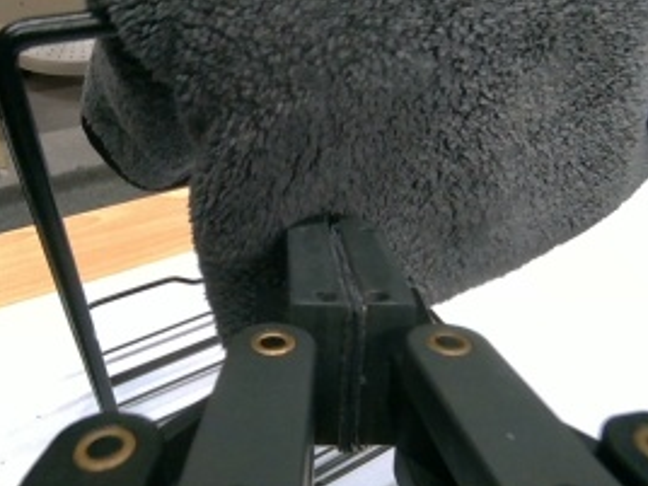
nearer to lens (point (455, 315) / point (264, 20)) = point (264, 20)
far object point (255, 22) vs point (639, 368) = point (639, 368)
relative depth point (530, 286) wrt point (366, 276) = 353 mm
point (530, 286) ↔ point (255, 49) distance = 390 mm
spatial distance point (639, 368) to point (264, 20) = 400 mm
point (255, 49) distance from lens = 97 mm
point (366, 276) distance from point (255, 22) = 51 mm
